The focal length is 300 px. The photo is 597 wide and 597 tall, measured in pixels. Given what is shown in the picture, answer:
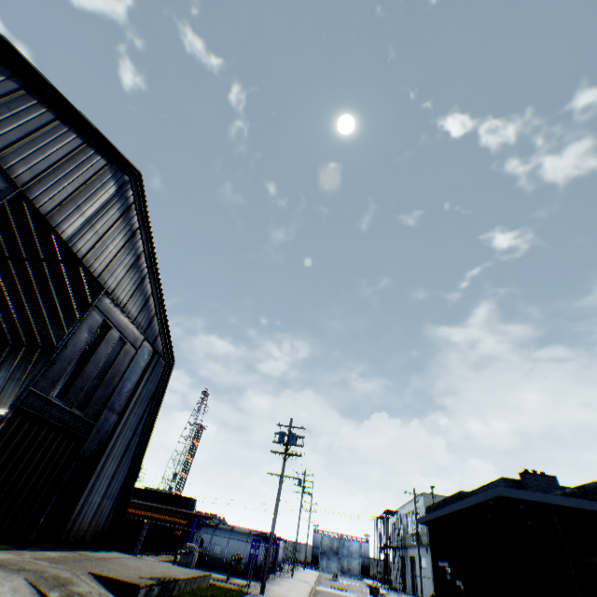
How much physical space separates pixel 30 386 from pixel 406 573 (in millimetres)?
53634

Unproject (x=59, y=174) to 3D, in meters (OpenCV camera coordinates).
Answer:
(-10.37, -5.36, 12.94)

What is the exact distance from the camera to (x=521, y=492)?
13.6 meters

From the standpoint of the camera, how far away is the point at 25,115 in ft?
37.6

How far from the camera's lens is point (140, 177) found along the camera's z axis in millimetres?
17438

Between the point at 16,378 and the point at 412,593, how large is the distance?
169 feet

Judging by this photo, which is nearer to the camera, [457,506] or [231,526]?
[457,506]

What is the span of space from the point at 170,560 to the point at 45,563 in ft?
57.4

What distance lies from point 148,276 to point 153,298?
1558mm

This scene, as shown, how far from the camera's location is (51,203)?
500 inches

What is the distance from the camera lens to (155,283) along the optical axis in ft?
65.2

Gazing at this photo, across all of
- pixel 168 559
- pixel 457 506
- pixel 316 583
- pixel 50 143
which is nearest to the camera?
pixel 50 143

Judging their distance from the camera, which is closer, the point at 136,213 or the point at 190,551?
the point at 136,213

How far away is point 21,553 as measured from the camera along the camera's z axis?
11391mm

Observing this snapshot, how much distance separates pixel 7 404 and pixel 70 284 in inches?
406

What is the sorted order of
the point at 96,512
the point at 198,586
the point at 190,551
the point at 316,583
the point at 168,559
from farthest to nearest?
the point at 316,583 > the point at 168,559 > the point at 190,551 > the point at 96,512 > the point at 198,586

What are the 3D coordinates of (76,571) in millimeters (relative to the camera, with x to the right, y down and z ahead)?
(-7686, 9426, 10312)

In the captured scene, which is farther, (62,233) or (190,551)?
(190,551)

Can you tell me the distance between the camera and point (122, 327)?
17047 mm

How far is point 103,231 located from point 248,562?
2694cm

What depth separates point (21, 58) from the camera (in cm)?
1093

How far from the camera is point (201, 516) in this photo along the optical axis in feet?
113

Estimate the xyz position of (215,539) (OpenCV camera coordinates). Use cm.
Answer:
(-702, 2028, 2511)
